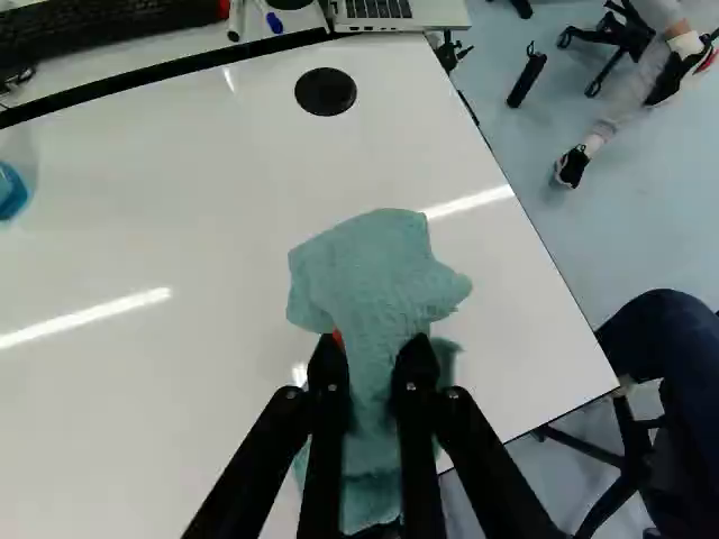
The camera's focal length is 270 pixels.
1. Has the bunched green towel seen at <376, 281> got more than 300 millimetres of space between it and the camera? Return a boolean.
False
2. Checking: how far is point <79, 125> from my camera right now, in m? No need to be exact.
0.35 metres
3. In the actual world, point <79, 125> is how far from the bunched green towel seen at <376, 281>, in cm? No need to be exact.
51 centimetres
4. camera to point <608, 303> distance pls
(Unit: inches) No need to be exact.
45 inches
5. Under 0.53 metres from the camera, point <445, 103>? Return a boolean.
True
